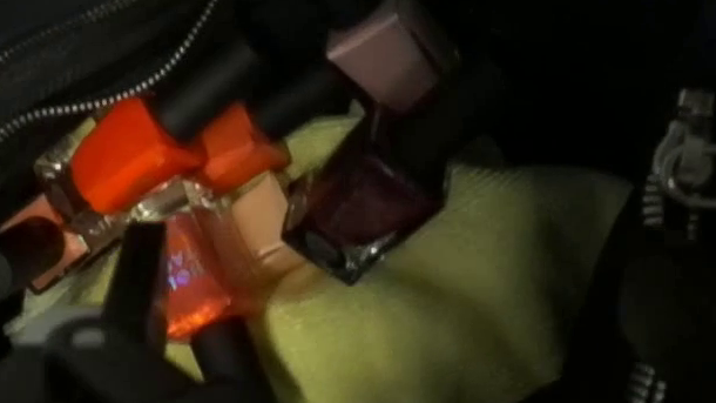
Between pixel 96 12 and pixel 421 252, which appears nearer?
pixel 96 12

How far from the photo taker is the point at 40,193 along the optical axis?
250 millimetres

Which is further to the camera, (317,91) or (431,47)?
(317,91)

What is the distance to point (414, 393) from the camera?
0.26 m

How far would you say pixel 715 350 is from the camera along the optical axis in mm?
143

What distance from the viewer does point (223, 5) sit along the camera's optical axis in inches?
9.31

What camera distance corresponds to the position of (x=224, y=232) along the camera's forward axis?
26.6cm

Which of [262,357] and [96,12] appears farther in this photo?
[262,357]

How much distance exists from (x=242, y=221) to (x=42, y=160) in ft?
0.21

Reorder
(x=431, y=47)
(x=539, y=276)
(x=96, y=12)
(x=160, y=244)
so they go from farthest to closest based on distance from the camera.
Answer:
(x=539, y=276), (x=431, y=47), (x=96, y=12), (x=160, y=244)

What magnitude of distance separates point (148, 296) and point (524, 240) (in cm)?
14.8

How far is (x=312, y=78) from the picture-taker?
10.23 inches

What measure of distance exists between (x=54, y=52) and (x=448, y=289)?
0.425 feet

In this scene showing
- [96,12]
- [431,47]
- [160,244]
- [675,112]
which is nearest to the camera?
[160,244]

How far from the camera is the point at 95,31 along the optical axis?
0.22m

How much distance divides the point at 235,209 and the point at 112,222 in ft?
0.13

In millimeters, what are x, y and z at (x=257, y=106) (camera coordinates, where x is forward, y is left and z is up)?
(262, 31, 29)

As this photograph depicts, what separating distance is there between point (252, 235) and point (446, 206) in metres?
0.06

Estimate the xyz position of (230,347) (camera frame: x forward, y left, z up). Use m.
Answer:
(0.252, 0.038, -0.042)

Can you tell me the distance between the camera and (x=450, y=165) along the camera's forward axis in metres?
0.25

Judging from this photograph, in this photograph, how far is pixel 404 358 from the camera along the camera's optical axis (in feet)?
0.84

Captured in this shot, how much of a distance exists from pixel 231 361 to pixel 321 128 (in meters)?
0.07

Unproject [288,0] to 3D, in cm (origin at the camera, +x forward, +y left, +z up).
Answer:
(24.7, 2.0, 5.8)
